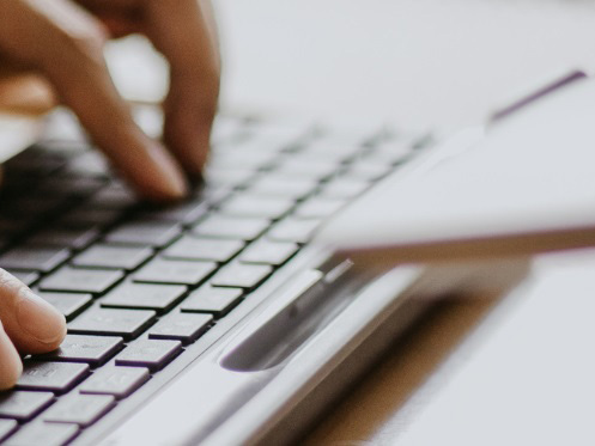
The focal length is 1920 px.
What's farther from the viewpoint: the key cap at x=10, y=405 or the black key at x=202, y=249?
The black key.
Camera-to-surface at x=542, y=224 range? Round it. Write numbers in words.
Twenty-nine centimetres.
Which object has the greater depth, the surface at x=162, y=188 or the surface at x=576, y=234?
The surface at x=162, y=188.
Camera distance of the surface at x=475, y=377? Round it. Write numbers in words.
Thirty-five centimetres.
If you stretched a string from the key cap at x=10, y=405 straight to the black key at x=202, y=249, how long would it be? Round it. Write numbers in words.
Nine centimetres.
Determine the distance from the surface at x=162, y=188 to the surface at x=542, y=224. Round it. Write numbers in words.
Sixteen centimetres.
